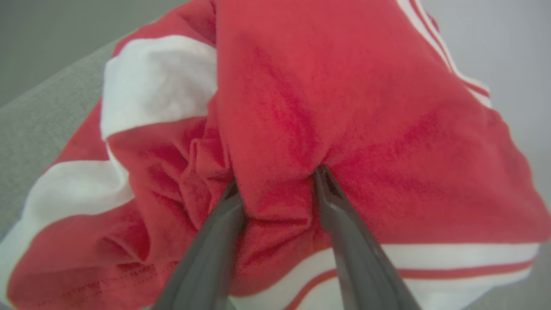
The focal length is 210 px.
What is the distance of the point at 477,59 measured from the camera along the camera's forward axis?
12.01 inches

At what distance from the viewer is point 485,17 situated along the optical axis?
0.272 metres

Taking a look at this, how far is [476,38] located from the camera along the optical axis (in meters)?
0.292

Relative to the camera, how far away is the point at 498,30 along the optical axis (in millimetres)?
272

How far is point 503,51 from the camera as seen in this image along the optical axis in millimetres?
284

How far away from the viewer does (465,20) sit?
28.6 cm

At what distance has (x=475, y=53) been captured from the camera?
0.303 m
